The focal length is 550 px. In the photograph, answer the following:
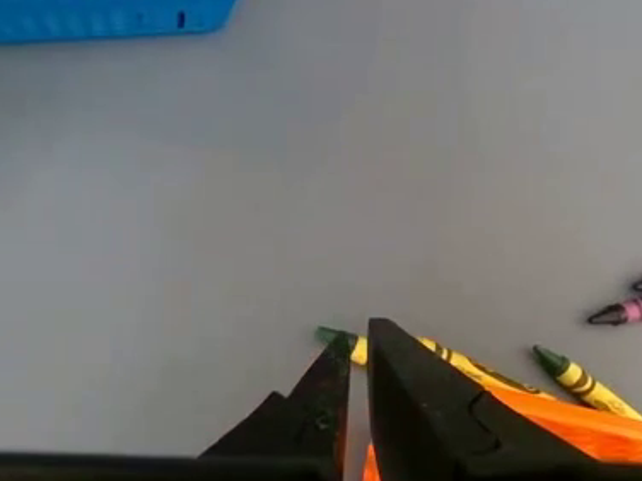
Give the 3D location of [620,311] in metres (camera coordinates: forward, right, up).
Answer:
(0.212, 0.113, -0.027)

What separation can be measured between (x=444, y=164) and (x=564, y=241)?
0.056m

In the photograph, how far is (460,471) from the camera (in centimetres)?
5.9

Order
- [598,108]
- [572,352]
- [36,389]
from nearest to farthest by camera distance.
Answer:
1. [36,389]
2. [572,352]
3. [598,108]

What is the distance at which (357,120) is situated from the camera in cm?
21.4

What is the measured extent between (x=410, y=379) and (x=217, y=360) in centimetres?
11.5

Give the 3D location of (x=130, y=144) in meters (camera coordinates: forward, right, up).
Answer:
(0.193, -0.067, 0.034)

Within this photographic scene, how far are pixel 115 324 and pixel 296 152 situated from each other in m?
0.088

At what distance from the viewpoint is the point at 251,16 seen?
21.5cm

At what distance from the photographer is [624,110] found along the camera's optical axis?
0.794 feet

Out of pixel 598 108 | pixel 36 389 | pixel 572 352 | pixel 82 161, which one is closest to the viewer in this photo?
pixel 36 389

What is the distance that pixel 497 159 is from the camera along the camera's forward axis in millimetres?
223

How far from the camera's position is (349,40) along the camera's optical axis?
222 mm

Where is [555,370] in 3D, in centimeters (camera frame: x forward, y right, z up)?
(20.1, 8.5, -4.7)

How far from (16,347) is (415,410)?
5.70 inches

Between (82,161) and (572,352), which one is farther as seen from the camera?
(572,352)

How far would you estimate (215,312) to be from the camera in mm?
185

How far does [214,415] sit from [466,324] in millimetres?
95

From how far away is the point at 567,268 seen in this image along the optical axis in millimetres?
217

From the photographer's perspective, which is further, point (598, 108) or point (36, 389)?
point (598, 108)

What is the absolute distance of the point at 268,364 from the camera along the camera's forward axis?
184 mm

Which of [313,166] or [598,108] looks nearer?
[313,166]

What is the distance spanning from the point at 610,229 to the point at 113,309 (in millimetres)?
193
